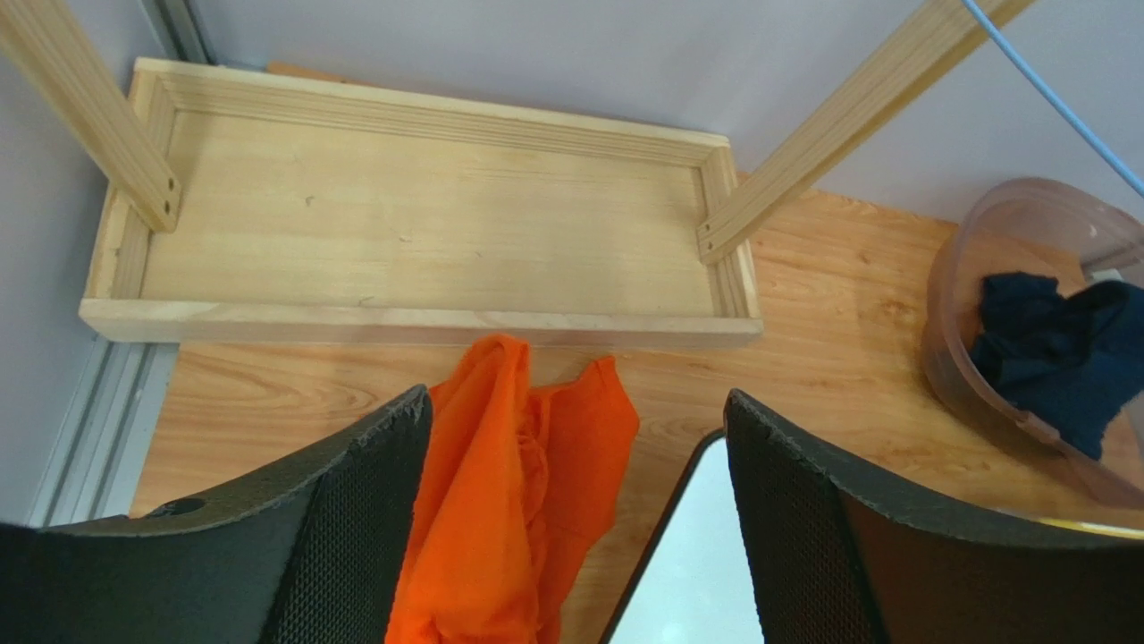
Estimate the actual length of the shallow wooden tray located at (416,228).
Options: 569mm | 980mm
569mm
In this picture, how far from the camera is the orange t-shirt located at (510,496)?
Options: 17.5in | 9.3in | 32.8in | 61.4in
17.5in
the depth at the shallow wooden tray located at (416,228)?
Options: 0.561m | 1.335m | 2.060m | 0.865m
0.561m
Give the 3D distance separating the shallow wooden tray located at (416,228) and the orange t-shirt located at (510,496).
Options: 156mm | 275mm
275mm
